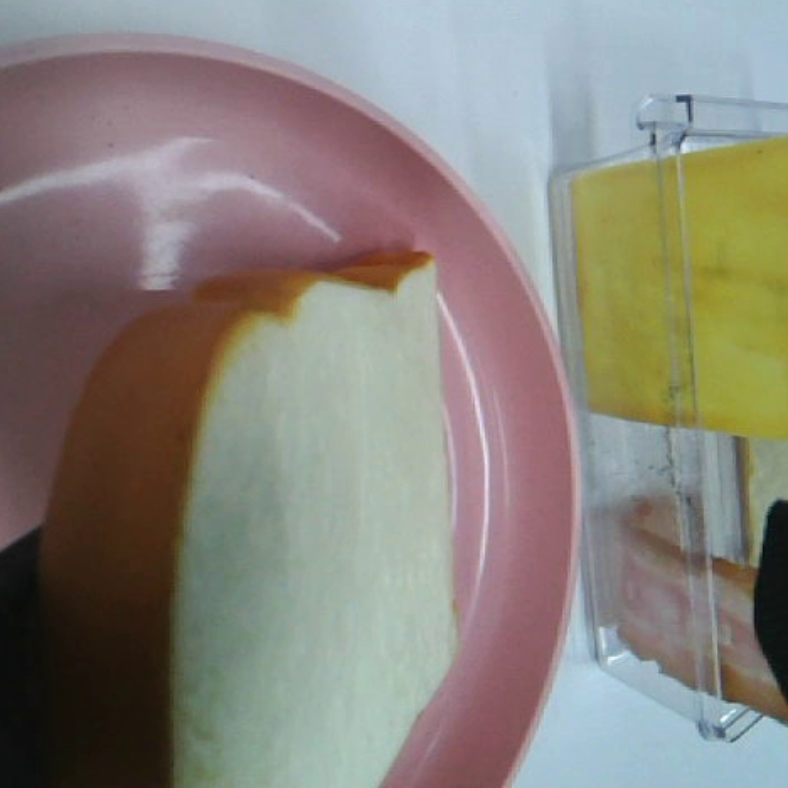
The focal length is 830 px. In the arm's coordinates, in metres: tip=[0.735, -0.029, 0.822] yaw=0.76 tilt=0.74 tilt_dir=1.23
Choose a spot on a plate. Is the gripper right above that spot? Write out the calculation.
Plate: pixel (86, 174)
Going straight down, the gripper lands at: (186, 470)
Error right in the picture ≈ -0.022 m
Error up in the picture ≈ 0.062 m
Picture right, in the arm's axes = (cos(yaw), sin(yaw)) = (cos(0.76), sin(0.76)) = (0.725, 0.689)
Picture up, in the arm's axes = (-sin(yaw), cos(yaw)) = (-0.689, 0.725)
Move = error right × picture right + error up × picture up = -0.022 × (0.725, 0.689) + 0.062 × (-0.689, 0.725) = (-0.059, 0.030) m
New position = tip + move = (0.735, -0.029) + (-0.059, 0.030) = (0.676, 0.001) m
Length of the move = √((-0.059)² + 0.030²) = 0.066 m
Lined up (within 0.02 m)? 0.066 ≥ 0.02, so no
